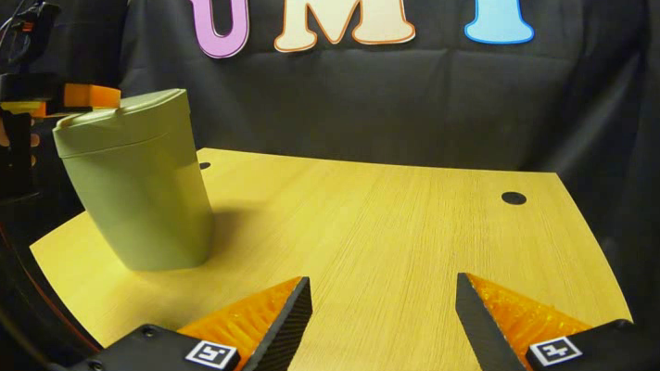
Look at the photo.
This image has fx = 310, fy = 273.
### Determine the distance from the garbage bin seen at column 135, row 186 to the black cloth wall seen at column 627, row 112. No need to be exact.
about 1.15 m

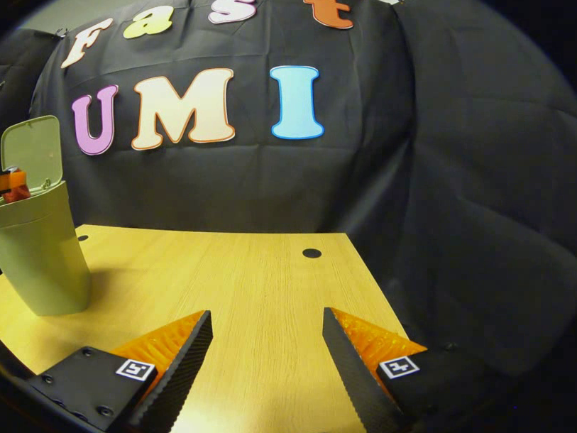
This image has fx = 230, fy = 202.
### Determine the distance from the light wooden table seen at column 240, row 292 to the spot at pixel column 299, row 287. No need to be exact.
about 0.15 m

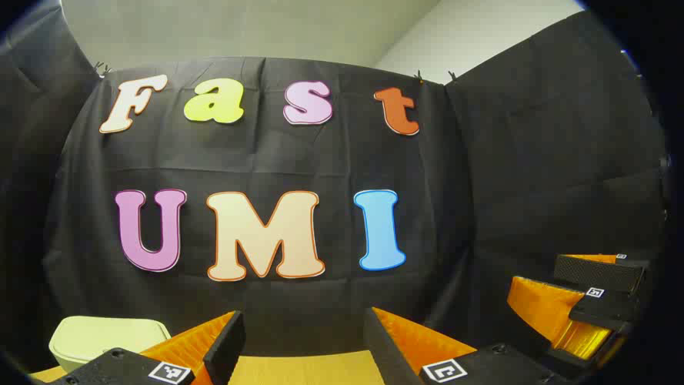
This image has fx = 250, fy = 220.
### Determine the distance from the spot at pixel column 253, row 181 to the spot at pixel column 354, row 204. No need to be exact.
about 0.32 m

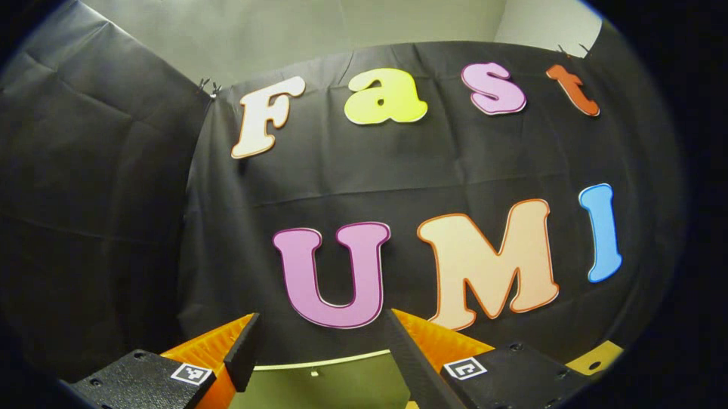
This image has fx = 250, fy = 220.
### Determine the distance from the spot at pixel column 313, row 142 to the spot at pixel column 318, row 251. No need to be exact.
about 0.32 m

